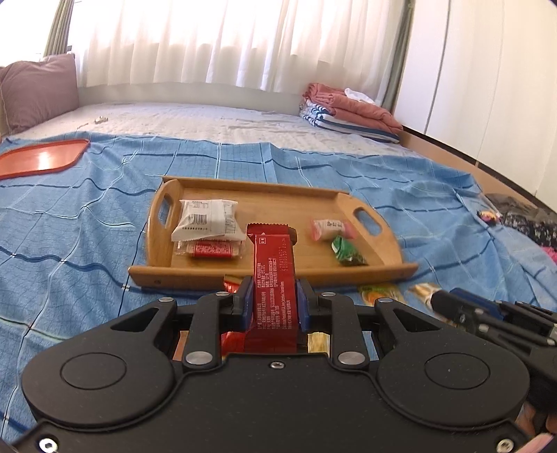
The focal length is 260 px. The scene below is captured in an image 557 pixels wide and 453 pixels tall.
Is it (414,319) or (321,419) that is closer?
(321,419)

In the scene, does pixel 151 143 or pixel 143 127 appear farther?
pixel 143 127

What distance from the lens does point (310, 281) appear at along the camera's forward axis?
29.2 centimetres

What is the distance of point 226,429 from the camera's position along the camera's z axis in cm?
3.8

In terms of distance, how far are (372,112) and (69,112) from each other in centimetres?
181.3

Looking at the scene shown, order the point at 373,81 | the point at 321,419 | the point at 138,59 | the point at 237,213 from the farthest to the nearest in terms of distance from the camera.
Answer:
the point at 373,81 → the point at 138,59 → the point at 237,213 → the point at 321,419

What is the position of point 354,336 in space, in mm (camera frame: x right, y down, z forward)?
(23, 35, 70)

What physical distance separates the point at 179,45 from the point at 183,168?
4.056ft

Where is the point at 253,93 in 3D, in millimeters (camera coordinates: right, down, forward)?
(-151, -807, 1523)

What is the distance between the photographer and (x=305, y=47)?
1.429 meters

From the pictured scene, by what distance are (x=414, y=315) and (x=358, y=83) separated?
1.930m

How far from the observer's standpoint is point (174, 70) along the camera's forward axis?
1.317 m

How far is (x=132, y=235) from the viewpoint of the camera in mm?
305

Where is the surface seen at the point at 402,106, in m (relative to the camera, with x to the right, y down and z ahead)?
(0.826, -0.743, 1.452)

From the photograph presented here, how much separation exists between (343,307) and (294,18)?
1761 mm

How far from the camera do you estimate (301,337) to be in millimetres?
125

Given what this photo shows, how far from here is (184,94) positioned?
1.425 meters

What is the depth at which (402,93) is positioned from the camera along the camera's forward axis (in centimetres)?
143.8

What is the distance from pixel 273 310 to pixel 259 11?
1.701 m

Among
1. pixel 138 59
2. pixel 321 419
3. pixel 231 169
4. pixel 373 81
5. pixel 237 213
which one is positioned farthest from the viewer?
pixel 373 81

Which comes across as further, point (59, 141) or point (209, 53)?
point (209, 53)

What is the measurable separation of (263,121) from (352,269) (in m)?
1.114

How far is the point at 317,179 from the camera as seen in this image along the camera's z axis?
2.049 feet
